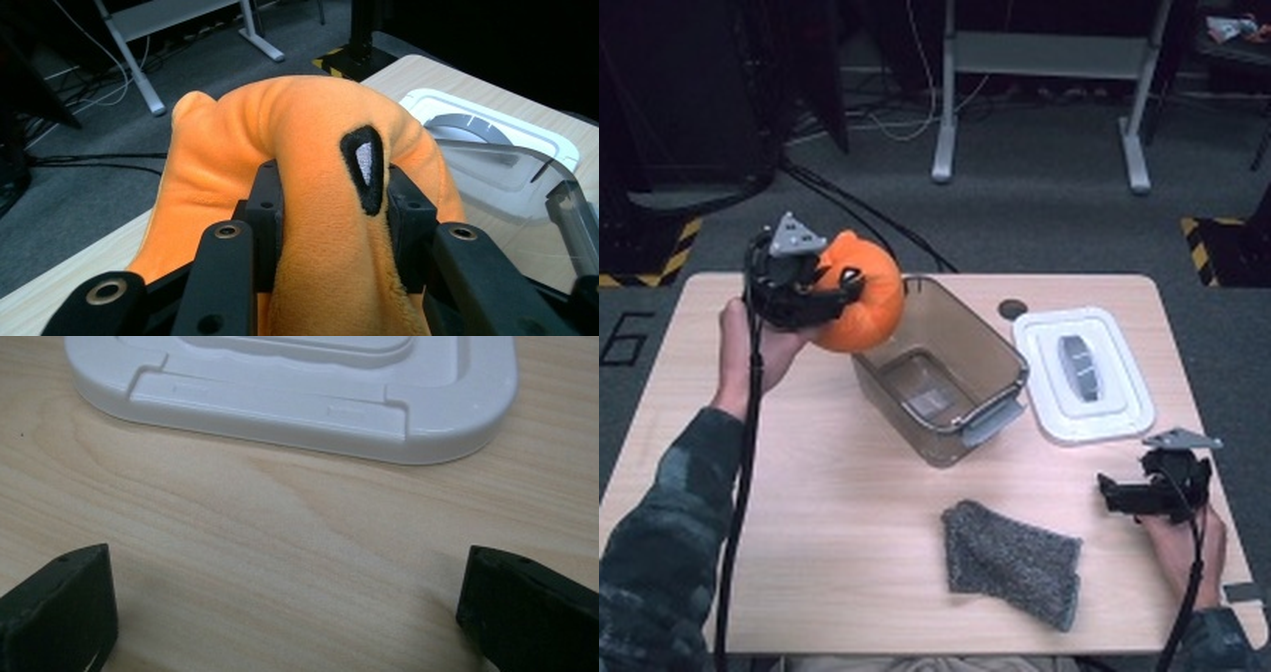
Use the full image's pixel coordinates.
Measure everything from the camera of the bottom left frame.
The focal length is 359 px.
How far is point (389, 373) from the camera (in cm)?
13.3
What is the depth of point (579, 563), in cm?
10.4
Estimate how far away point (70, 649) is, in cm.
6.6
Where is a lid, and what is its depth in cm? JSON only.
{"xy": [302, 386], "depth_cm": 13.0}
